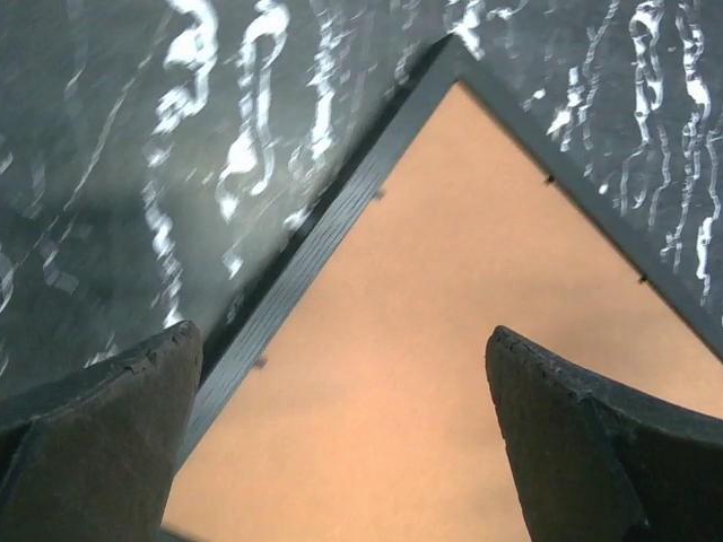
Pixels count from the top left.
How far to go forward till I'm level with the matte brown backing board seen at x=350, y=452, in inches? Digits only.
1.1
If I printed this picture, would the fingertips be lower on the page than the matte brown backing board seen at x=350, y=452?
no
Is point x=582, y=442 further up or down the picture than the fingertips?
down
